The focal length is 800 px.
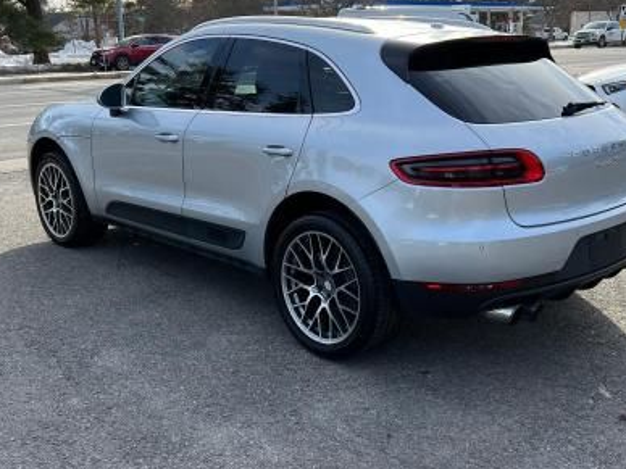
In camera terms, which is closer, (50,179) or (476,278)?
(476,278)

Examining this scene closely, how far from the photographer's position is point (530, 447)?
10.7 feet

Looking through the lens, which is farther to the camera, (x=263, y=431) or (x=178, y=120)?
(x=178, y=120)

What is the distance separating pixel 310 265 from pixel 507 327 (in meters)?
1.21

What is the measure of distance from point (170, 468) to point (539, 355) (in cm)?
199

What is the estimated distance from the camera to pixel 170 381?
3.89m

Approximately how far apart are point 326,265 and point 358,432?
36.1 inches

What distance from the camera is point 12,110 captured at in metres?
17.8

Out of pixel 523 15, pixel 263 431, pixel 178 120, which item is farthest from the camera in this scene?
pixel 523 15

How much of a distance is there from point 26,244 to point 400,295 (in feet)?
12.5

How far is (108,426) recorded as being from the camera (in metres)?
3.46

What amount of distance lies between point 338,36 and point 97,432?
7.45 ft

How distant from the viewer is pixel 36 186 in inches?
251

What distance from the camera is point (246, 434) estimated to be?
3.38 metres

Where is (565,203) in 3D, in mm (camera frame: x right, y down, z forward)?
(1154, -141, 3663)

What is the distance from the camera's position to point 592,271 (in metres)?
3.77

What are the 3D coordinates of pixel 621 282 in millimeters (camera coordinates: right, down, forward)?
(1971, 308, 5123)

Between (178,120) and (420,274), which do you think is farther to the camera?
(178,120)

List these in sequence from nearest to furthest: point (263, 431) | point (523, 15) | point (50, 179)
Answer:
point (263, 431)
point (50, 179)
point (523, 15)

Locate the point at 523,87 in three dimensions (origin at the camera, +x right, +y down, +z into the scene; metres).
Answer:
(1.05, -0.73, 3.98)

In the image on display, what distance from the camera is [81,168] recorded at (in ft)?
18.8

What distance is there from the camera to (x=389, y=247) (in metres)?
3.63

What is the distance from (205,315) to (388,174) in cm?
170
